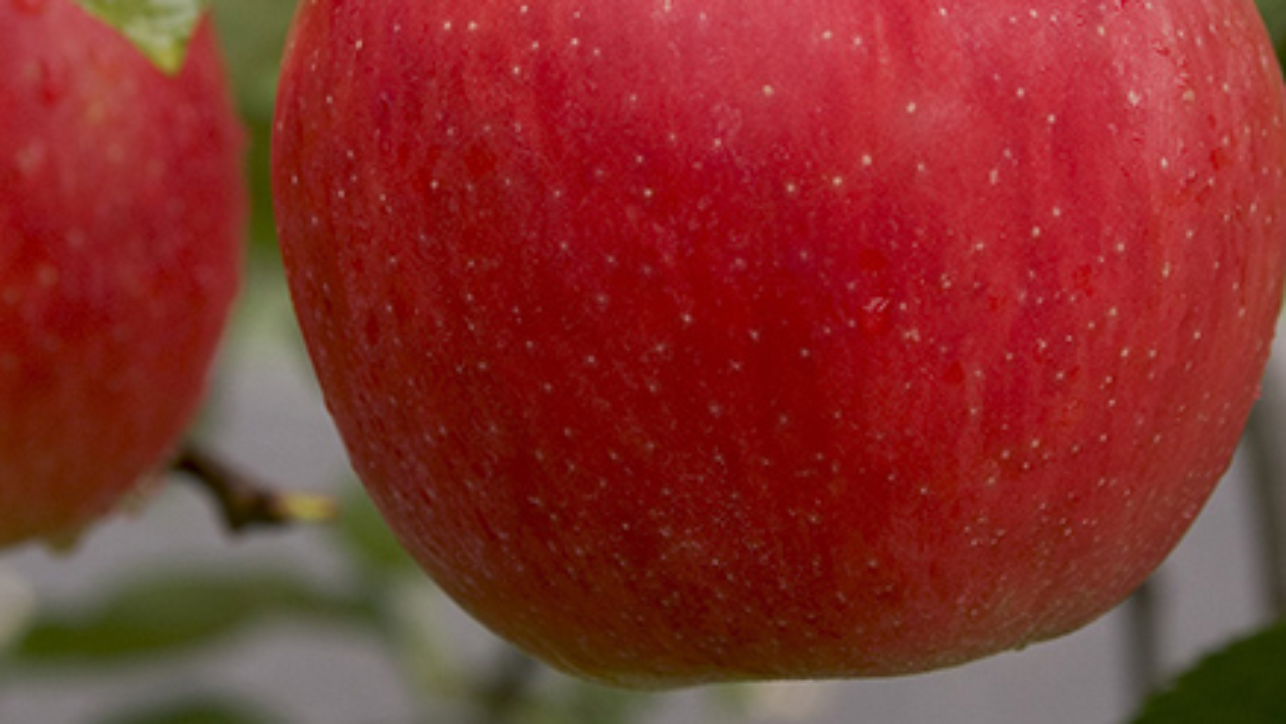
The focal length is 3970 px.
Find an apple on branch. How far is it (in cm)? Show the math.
Position in the image: (781, 207)
Endpoints: (275, 113), (1275, 313)
Span in the image = sqrt((1275 - 275)^2 + (313 - 113)^2) = 1020 px
Real span ≈ 8.3 cm
Depth = focal length * real span / span in the image = 3970 * 8.3 / 1020 = 32.3 cm
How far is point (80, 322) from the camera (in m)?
0.414
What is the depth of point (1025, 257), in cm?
31.9
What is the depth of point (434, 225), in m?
0.324
